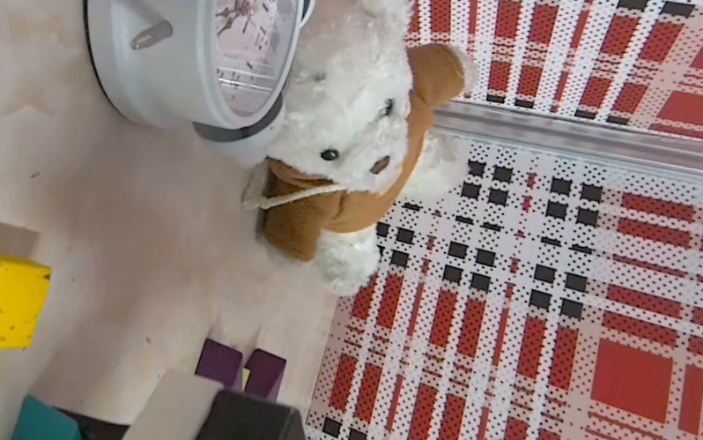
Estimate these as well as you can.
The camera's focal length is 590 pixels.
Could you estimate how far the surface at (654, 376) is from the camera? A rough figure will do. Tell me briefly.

Roughly 815 mm from the viewpoint.

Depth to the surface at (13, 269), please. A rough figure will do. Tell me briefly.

It's 190 mm away.

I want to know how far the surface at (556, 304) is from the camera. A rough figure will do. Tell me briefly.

Roughly 844 mm.

